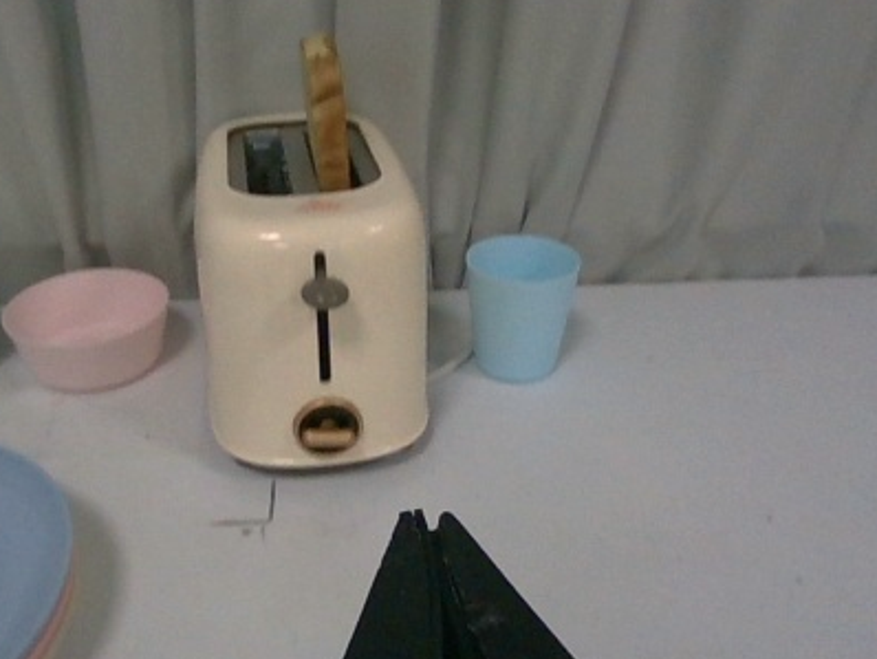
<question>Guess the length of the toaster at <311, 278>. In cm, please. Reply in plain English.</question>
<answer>The estimate for the length of the toaster at <311, 278> is 20 centimetres.</answer>
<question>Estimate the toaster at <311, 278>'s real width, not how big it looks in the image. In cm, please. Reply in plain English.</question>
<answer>Side to side, the width of the toaster at <311, 278> is about 12 centimetres.</answer>
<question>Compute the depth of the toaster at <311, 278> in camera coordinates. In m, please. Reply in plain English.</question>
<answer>The range from the camera to the toaster at <311, 278> is 0.45 metres.</answer>
